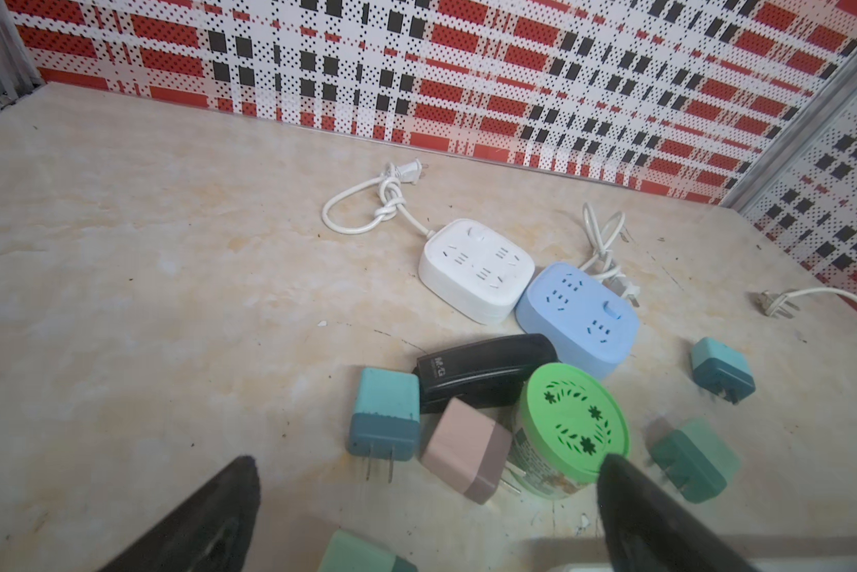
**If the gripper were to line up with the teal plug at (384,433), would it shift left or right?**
left

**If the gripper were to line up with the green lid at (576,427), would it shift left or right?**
right

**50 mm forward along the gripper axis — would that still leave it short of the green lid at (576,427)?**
yes

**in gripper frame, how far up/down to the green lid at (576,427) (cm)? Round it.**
down by 8 cm

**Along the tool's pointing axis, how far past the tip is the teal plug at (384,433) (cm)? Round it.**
around 8 cm

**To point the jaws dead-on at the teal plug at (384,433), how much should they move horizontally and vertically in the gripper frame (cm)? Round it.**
left by 2 cm, down by 8 cm

